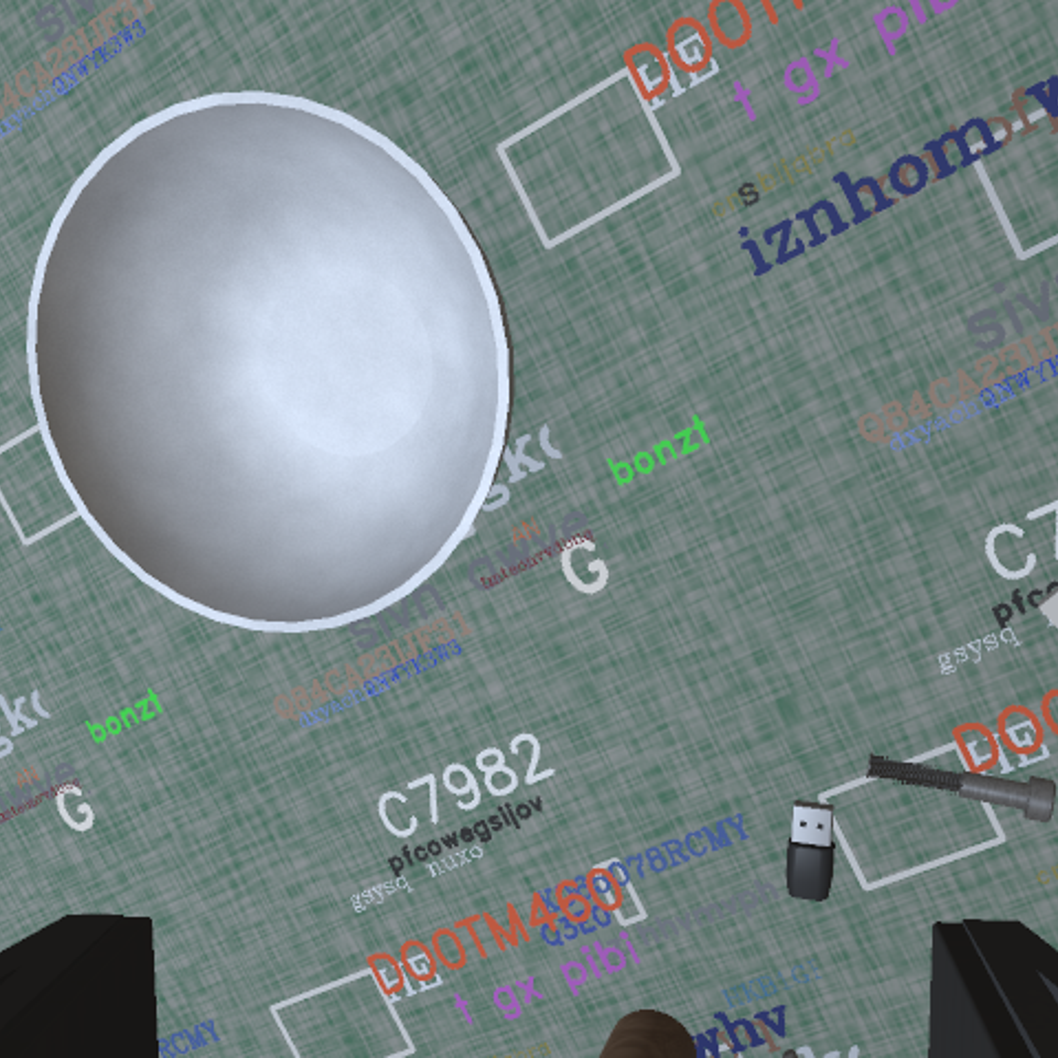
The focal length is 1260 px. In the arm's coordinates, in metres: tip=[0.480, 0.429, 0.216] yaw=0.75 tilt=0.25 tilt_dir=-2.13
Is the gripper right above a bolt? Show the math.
Bolt: at (973, 785)
Where the gripper would land: (861, 486)
Gap right in the picture: about 0.036 m
Gap up in the picture: about -0.086 m
Picture right, in the arm's axes = (cos(yaw), sin(yaw)) = (cos(0.75), sin(0.75)) = (0.732, 0.682)
Picture up, in the arm's axes = (-sin(yaw), cos(yaw)) = (-0.682, 0.732)
Move = gap right * picture right + gap up * picture up = 0.036 * (0.732, 0.682) + (-0.086) * (-0.682, 0.732) = (0.085, -0.038) m
Goal = tip + move = (0.480, 0.429) + (0.085, -0.038) = (0.565, 0.391) m
Distance to move = sqrt(0.085^2 + (-0.038)^2) = 0.093 m
Lined up (within 0.02 m)? 0.093 >= 0.02, so no
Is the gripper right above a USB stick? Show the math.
USB stick: at (810, 851)
Where the gripper would land: (861, 486)
Gap right in the picture: about -0.010 m
Gap up in the picture: about -0.112 m
Picture right, in the arm's axes = (cos(yaw), sin(yaw)) = (cos(0.75), sin(0.75)) = (0.732, 0.682)
Picture up, in the arm's axes = (-sin(yaw), cos(yaw)) = (-0.682, 0.732)
Move = gap right * picture right + gap up * picture up = -0.010 * (0.732, 0.682) + (-0.112) * (-0.682, 0.732) = (0.069, -0.089) m
Goal = tip + move = (0.480, 0.429) + (0.069, -0.089) = (0.549, 0.340) m
Distance to move = sqrt(0.069^2 + (-0.089)^2) = 0.113 m
Lined up (within 0.02 m)? 0.113 >= 0.02, so no
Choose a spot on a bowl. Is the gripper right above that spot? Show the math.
Bowl: at (270, 362)
Where the gripper would land: (861, 486)
Gap right in the picture: about -0.189 m
Gap up in the picture: about 0.032 m
Picture right, in the arm's axes = (cos(yaw), sin(yaw)) = (cos(0.75), sin(0.75)) = (0.732, 0.682)
Picture up, in the arm's axes = (-sin(yaw), cos(yaw)) = (-0.682, 0.732)
Move = gap right * picture right + gap up * picture up = -0.189 * (0.732, 0.682) + 0.032 * (-0.682, 0.732) = (-0.160, -0.105) m
Goal = tip + move = (0.480, 0.429) + (-0.160, -0.105) = (0.320, 0.324) m
Distance to move = sqrt((-0.160)^2 + (-0.105)^2) = 0.191 m
Lined up (within 0.02 m)? 0.191 >= 0.02, so no
